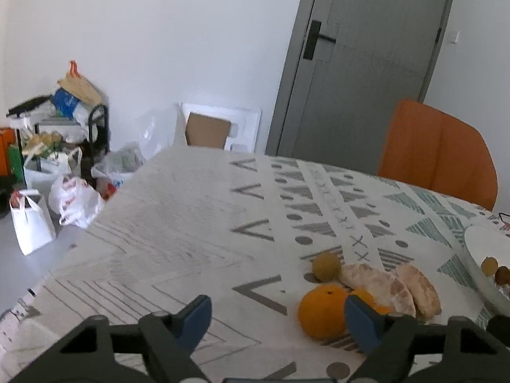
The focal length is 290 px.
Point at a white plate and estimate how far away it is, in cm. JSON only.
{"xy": [496, 242], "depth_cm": 36.5}
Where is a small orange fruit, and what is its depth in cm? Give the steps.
Pixel: (320, 309)
Opposite edges: (320, 339), (323, 284)
Size in pixels = sqrt((323 - 320)^2 + (339 - 284)^2) = 55 px
Actual size ≈ 4.1 cm
Distance from the camera = focal length * actual size / size in pixels = 290 * 4.1 / 55 = 21.6 cm
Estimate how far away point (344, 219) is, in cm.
35.3
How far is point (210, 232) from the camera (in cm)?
28.3
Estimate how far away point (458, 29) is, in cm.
113.7
